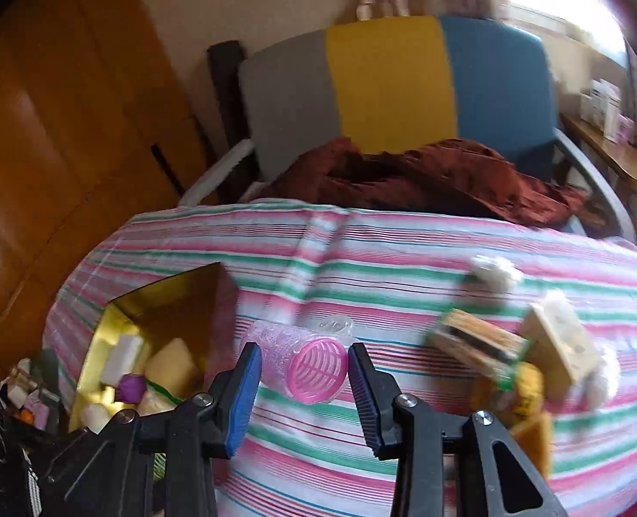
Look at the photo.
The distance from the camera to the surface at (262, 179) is 43 inches.
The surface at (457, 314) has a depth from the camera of 10 inches.
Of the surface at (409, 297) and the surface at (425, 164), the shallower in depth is the surface at (409, 297).
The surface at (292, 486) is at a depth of 7 inches.
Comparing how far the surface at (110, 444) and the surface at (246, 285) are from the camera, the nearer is the surface at (110, 444).
